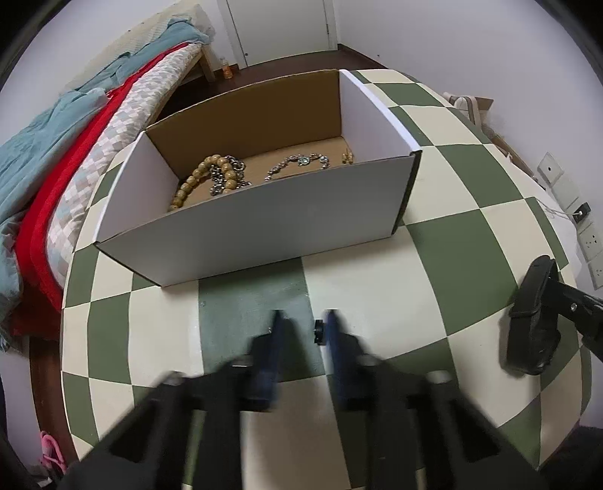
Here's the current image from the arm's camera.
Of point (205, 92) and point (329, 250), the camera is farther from point (205, 92).
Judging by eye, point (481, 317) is 114 mm from the camera.
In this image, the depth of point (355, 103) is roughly 136 mm.
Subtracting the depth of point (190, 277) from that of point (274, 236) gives -27 mm.
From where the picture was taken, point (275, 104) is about 161 mm away.
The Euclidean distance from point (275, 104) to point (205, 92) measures 1894 mm.
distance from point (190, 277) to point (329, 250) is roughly 100 mm
